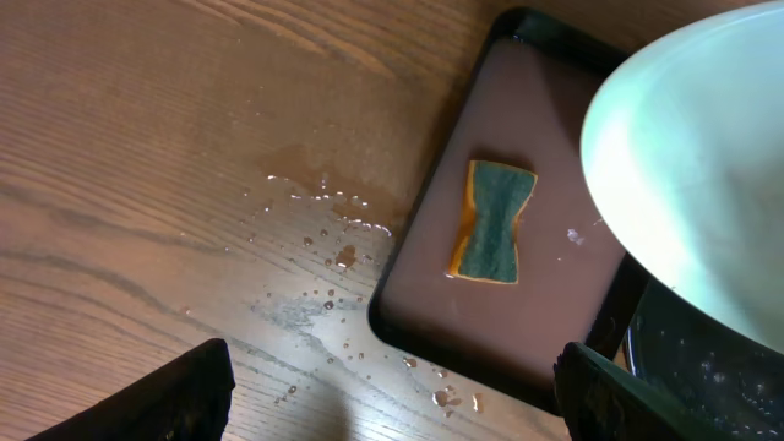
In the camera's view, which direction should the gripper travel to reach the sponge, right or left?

Right.

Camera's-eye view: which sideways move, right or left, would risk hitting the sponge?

Right.

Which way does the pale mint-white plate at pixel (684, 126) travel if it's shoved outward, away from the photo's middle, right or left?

Right.

